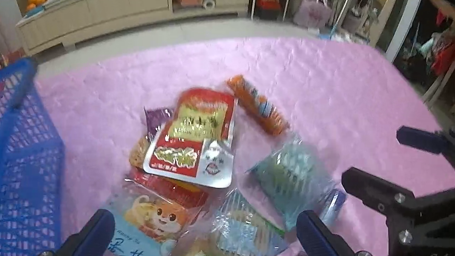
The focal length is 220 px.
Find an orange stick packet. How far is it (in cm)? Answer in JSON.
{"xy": [257, 105], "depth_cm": 25.8}
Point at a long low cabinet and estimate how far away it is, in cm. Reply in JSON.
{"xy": [130, 5], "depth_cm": 113.2}
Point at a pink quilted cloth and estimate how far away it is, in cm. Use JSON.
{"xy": [323, 86], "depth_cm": 32.1}
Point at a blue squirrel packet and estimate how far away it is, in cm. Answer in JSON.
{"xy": [148, 228], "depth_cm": 16.4}
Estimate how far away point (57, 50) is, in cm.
122.6
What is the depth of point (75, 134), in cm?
25.9
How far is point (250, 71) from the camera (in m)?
0.334
